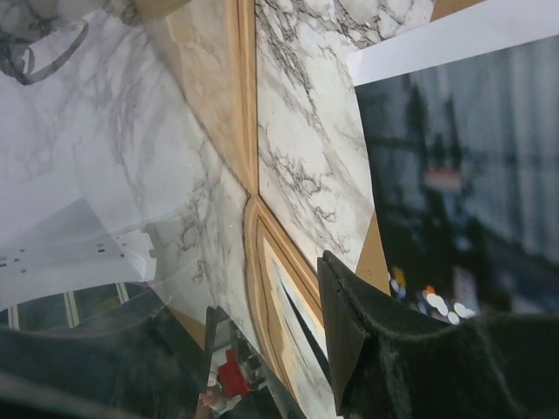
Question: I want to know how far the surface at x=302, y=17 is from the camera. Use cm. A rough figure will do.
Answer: 22cm

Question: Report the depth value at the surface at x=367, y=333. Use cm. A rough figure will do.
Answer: 7cm

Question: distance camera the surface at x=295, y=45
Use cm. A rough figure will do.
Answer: 24cm

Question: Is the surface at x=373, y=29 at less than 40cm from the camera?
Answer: Yes

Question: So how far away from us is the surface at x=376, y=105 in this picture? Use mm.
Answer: 182mm

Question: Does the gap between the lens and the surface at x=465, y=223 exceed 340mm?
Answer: No

